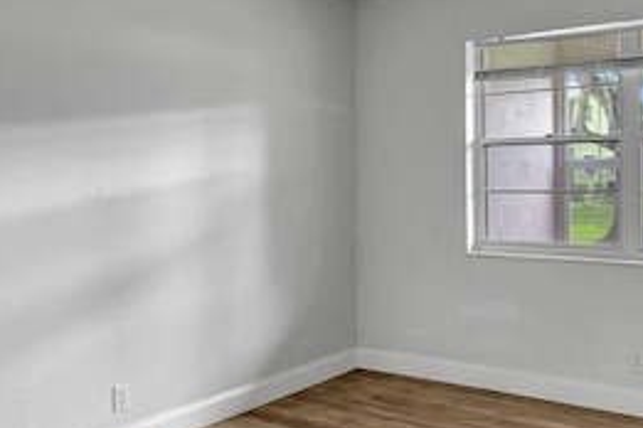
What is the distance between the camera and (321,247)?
491 centimetres

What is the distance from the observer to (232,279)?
4293mm

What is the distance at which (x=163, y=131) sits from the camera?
388cm

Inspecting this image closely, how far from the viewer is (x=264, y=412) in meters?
4.38

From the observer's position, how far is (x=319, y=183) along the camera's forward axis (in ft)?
16.0

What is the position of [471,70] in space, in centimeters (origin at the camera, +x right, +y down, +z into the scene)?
(95, -91, 461)

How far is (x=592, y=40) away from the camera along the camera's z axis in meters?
4.13

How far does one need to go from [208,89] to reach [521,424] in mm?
2444

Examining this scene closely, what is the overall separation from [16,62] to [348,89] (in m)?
2.31

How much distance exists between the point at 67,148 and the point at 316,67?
1.84 meters

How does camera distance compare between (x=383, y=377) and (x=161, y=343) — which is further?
(x=383, y=377)

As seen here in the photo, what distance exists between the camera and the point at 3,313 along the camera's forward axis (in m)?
3.27

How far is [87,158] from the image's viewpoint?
3.55 m

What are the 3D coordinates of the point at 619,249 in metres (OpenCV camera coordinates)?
(1.68, 0.20, 4.11)

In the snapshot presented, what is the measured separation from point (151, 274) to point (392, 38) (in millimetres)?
2227

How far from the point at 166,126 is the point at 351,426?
6.05 feet

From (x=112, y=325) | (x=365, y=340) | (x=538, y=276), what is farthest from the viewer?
(x=365, y=340)

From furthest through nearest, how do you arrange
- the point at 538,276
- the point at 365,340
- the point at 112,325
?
the point at 365,340, the point at 538,276, the point at 112,325

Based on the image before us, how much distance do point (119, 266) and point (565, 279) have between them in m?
2.42

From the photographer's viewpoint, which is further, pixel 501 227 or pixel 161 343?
pixel 501 227

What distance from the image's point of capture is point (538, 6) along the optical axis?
423cm

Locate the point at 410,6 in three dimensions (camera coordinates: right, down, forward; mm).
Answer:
(589, -1369, 4801)
